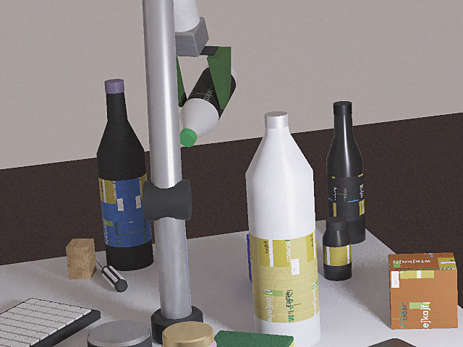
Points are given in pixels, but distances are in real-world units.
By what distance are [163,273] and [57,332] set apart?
0.18 meters

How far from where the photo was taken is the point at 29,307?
5.815 feet

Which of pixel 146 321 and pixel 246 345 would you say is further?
pixel 146 321

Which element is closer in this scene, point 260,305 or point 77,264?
point 260,305

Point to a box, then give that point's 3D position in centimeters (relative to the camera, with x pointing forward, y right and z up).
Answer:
[423,290], at (163.7, 25.7, -15.8)

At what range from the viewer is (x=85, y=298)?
72.39 inches

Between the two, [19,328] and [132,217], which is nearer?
[19,328]

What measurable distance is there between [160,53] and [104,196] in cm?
39.9

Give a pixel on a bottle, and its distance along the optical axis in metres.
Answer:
(346, 174), 1.968 metres

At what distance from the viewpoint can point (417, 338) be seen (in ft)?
5.33

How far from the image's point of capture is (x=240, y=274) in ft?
6.23

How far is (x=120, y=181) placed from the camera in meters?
1.91

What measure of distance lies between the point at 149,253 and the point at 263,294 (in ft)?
1.31

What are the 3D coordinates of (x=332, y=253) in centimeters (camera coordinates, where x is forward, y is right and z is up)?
(183.5, 15.2, -12.0)

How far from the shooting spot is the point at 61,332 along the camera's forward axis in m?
1.69

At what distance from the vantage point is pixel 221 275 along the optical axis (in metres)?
1.90

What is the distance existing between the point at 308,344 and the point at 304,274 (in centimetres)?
9.9

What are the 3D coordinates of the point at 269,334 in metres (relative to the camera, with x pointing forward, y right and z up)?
(1.606, 0.050, -0.212)

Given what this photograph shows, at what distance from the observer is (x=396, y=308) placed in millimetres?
1648
